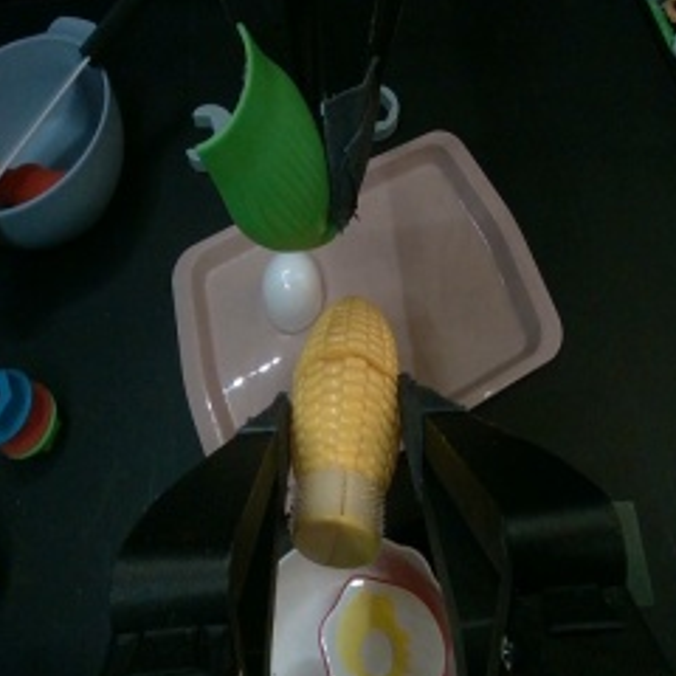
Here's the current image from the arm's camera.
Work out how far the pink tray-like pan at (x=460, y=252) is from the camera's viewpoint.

approx. 27.5 cm

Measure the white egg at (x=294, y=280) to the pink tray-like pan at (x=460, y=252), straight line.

approx. 10.6 cm

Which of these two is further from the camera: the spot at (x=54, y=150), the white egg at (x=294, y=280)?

the spot at (x=54, y=150)

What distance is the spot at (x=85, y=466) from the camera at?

approx. 24.3 cm

